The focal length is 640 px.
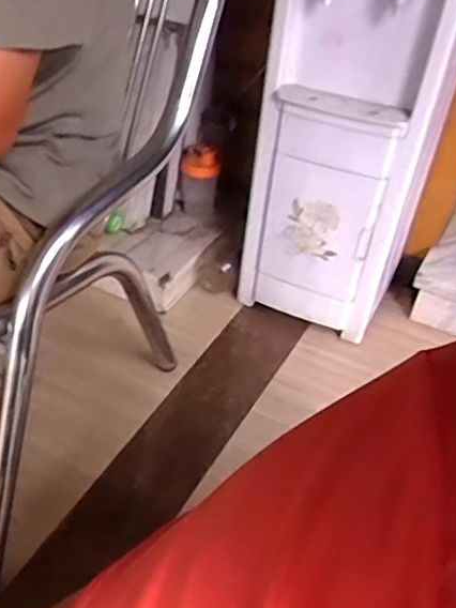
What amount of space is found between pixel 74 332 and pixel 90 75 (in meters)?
0.694

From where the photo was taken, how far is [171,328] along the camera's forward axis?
138.4 cm

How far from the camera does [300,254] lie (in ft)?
4.385

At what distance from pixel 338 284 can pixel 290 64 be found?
44.3 cm

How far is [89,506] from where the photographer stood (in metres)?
1.031

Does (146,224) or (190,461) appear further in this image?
(146,224)

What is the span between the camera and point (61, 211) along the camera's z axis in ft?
2.574

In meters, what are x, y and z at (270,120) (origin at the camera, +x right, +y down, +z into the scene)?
(0.073, -0.331, 1.211)

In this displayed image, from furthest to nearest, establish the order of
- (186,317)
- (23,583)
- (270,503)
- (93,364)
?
1. (186,317)
2. (93,364)
3. (23,583)
4. (270,503)

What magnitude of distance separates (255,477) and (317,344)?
120.6cm

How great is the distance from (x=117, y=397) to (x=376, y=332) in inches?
23.81

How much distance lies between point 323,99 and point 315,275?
348 mm

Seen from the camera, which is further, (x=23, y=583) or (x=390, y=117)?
(x=390, y=117)

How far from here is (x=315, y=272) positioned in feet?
4.447

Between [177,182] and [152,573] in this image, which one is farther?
[177,182]

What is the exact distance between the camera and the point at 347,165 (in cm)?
121.5

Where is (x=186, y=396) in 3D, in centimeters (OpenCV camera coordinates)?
(-8.0, 17.9, 121.6)

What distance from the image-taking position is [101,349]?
1.307 metres

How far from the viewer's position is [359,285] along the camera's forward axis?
1.364 meters

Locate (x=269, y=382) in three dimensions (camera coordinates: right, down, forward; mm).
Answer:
(82, 161, 1303)

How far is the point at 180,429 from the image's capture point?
1.174 m

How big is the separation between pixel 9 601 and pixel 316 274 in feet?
2.789

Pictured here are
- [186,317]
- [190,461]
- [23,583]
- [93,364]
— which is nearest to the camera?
[23,583]
